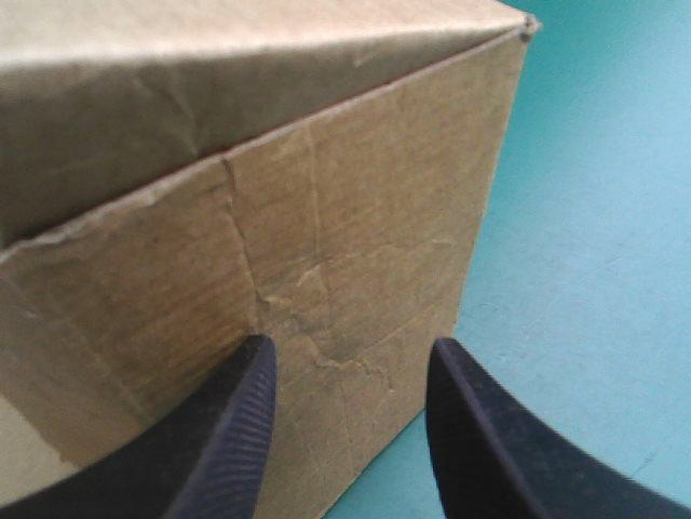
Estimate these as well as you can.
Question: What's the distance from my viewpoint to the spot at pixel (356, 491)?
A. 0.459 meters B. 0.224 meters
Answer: B.

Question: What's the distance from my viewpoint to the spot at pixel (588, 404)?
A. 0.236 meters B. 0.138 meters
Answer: A.

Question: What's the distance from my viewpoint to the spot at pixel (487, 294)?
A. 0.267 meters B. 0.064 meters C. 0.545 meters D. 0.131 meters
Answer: A.

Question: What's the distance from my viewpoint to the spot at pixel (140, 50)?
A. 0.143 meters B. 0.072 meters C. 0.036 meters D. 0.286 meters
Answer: B.

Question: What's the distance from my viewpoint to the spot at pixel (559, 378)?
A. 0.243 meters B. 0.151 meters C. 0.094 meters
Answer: A.

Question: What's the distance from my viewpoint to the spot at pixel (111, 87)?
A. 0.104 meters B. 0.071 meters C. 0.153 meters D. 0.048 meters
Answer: B.

